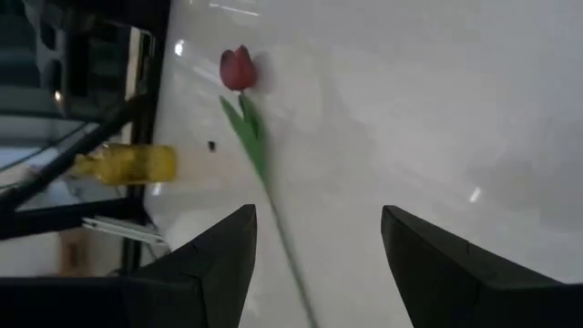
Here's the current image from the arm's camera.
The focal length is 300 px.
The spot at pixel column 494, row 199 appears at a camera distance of 17.8 cm.
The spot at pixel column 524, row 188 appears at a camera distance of 16.7 cm.
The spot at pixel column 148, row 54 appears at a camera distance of 50.5 cm.
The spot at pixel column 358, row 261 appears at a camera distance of 24.8 cm.
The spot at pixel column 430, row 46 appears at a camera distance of 19.8 cm.
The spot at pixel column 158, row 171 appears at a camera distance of 46.4 cm.
